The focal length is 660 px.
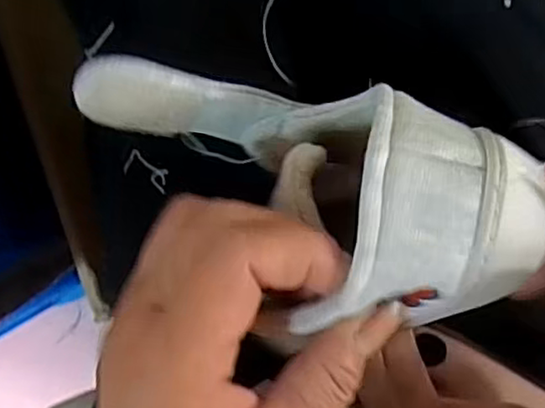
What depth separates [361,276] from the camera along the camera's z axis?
0.181m

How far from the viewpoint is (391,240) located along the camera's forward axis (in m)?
0.179

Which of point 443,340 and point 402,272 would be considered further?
point 443,340

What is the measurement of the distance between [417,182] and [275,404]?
75 mm

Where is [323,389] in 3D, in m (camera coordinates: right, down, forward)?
(0.015, 0.053, 0.189)

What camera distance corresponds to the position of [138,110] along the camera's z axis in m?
0.228

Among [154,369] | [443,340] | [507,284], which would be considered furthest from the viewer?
[443,340]

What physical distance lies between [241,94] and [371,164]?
0.065m

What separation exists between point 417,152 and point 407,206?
16 mm

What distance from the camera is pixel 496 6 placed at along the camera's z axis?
26.8 centimetres

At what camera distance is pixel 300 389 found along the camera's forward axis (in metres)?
0.189

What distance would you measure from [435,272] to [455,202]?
2.1cm

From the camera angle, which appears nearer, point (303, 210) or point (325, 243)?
point (325, 243)

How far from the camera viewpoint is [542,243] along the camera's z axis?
192 mm

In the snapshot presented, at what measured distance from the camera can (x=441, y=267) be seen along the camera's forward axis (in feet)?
0.603

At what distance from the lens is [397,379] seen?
0.317 meters

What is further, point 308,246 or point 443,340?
point 443,340

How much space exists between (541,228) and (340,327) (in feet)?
0.219

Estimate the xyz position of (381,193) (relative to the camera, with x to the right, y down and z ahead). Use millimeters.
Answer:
(30, -3, 180)

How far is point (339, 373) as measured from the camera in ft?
0.627

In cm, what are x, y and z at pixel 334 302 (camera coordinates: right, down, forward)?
(1.8, 2.8, 18.7)

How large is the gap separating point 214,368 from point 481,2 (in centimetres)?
18.8

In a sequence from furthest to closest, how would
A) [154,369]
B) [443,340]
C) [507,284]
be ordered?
[443,340]
[507,284]
[154,369]
